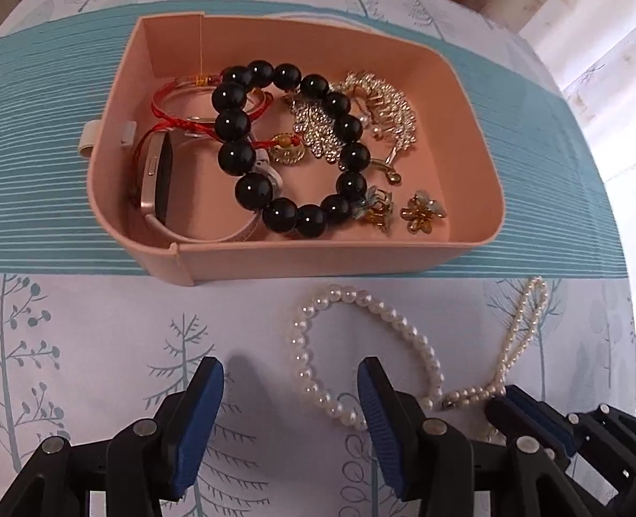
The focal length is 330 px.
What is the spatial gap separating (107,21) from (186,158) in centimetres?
17.5

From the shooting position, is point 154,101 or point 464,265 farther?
point 464,265

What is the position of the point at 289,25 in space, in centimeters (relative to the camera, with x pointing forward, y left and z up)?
(14.4, 1.2, 12.5)

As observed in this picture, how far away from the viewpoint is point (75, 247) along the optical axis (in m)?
0.127

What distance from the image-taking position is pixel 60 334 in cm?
11.5

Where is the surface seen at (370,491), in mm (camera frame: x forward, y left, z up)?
(130, -28, -113)

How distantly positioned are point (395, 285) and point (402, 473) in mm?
107

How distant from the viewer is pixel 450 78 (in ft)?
0.538

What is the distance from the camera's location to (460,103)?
0.160 m

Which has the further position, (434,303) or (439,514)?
(434,303)

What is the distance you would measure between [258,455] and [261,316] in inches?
2.51

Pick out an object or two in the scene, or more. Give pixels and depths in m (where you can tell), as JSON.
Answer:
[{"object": "black bead bracelet", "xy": [289, 144]}, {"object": "watch", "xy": [158, 179], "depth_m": 0.123}, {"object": "pink tray", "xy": [316, 259], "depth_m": 0.125}]

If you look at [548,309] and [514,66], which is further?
[514,66]

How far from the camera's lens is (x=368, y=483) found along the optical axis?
0.431ft

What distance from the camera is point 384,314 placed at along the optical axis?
0.510 ft

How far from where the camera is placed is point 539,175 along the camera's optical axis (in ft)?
0.748

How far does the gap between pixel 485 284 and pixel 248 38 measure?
0.195 m

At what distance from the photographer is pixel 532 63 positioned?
311mm
